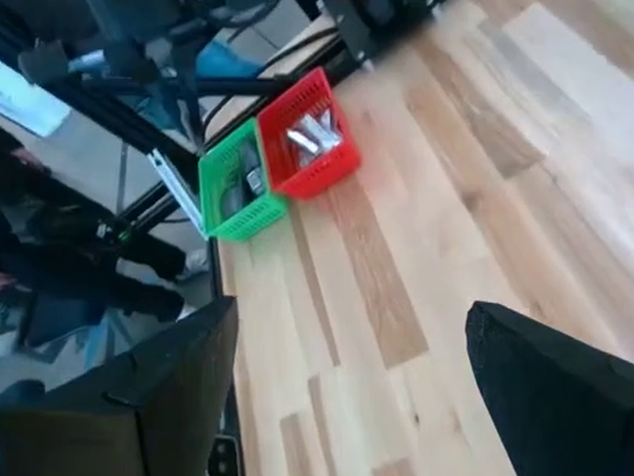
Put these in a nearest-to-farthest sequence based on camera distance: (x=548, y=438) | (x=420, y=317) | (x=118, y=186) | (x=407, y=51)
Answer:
(x=548, y=438) → (x=420, y=317) → (x=407, y=51) → (x=118, y=186)

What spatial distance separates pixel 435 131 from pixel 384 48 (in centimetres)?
18.2

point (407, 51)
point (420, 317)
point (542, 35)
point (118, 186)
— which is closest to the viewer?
point (420, 317)

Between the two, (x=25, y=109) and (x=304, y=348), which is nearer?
(x=304, y=348)

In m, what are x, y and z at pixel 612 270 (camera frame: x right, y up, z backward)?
(0.228, -0.025, -0.345)

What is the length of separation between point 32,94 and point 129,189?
73.63 inches

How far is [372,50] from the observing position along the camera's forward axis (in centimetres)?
59.7

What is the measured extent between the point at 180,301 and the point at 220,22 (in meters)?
1.690

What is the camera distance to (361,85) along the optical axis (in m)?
0.608

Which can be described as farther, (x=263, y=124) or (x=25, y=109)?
(x=25, y=109)

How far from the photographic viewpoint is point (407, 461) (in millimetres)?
372

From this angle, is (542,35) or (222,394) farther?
(542,35)

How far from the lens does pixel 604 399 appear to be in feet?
0.206

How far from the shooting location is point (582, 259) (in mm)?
361

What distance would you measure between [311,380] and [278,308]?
10.0 centimetres

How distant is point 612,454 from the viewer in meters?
0.062

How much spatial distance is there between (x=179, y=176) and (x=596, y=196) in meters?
0.530

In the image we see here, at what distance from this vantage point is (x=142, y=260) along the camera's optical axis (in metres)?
1.850

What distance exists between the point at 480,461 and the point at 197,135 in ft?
1.132

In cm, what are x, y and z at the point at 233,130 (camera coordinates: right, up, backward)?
(-13.5, 17.3, -71.5)

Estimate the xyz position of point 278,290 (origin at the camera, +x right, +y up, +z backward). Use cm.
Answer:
(-4.6, -6.4, -53.8)

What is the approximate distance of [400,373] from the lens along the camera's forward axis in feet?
1.338

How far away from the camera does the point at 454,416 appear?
1.203 ft
